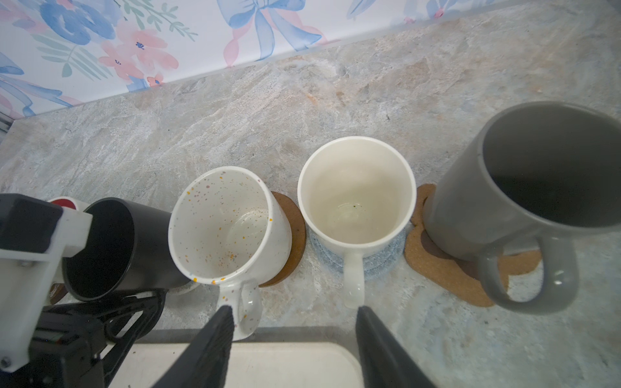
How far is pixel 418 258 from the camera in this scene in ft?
0.72

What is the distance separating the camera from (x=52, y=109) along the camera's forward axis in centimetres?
51.6

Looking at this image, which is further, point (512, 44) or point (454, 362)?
point (512, 44)

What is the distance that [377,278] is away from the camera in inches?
8.96

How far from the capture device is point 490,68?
0.29 m

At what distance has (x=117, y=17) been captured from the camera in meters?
0.36

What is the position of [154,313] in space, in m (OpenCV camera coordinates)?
(-0.145, 0.116, 0.228)

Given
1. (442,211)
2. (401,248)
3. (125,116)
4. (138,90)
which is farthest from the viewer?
(138,90)

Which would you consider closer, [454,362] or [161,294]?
[454,362]

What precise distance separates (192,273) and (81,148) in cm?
43.5

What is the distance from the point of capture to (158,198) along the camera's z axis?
330 millimetres

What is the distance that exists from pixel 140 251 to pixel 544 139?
1.026 feet

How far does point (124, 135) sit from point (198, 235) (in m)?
0.33

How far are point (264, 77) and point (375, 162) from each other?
286mm

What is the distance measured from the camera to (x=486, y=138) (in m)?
0.14

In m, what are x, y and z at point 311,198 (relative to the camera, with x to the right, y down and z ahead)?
(0.016, 0.004, 0.190)

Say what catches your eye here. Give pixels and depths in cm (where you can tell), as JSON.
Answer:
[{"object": "cream mug", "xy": [356, 195]}, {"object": "brown disc coaster", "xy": [296, 235], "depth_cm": 25.2}, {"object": "paw-shaped coaster", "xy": [446, 268], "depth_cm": 21.2}, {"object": "blue-grey woven coaster", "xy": [386, 259], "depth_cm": 22.7}, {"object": "black mug", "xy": [111, 248]}]

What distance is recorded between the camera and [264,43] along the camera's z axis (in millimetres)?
404
